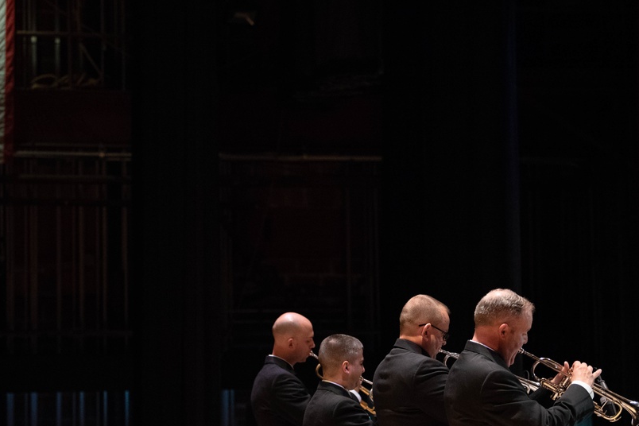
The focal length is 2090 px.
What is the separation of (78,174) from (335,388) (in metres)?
12.4

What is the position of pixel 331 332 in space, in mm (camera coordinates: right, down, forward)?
(114, 1183, 20634)

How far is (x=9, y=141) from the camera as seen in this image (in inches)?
702

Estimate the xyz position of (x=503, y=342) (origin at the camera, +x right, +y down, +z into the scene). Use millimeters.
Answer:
(650, 456, 7376)

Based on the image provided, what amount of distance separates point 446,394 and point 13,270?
13.7m

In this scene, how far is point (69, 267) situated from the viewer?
2176 centimetres

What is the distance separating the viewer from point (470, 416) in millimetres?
7333

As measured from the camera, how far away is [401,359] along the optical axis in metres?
8.57

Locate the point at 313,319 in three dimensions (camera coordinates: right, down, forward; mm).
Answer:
(-62, 1121, 21867)

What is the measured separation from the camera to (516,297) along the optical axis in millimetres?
7332

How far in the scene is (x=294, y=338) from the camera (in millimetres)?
11118

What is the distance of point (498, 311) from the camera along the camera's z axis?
24.1ft

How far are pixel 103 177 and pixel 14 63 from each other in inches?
55.8

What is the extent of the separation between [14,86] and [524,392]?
1406cm

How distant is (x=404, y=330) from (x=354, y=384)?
1.00 meters

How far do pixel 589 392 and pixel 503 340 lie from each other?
362mm

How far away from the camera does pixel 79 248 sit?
70.8ft

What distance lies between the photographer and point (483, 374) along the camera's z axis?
7.21m
